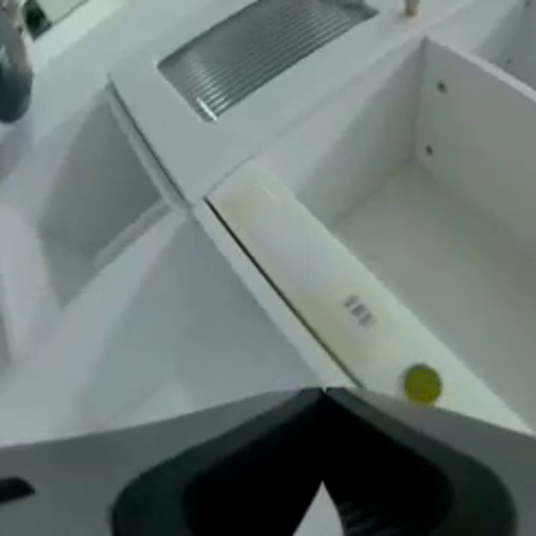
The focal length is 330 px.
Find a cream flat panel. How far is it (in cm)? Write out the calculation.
Pixel: (311, 265)
Opposite edges: (330, 352), (391, 292)
Span in pixels = √((391 − 330)² + (352 − 292)²) = 86 px
Real span ≈ 5.8 cm
Depth = focal length × real span / span in pixels = 330 × 5.8 / 86 = 22.3 cm
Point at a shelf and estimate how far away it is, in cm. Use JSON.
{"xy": [510, 252], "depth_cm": 43.8}
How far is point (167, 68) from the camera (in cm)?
36.7
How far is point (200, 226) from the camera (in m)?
0.31
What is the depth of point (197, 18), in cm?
40.2
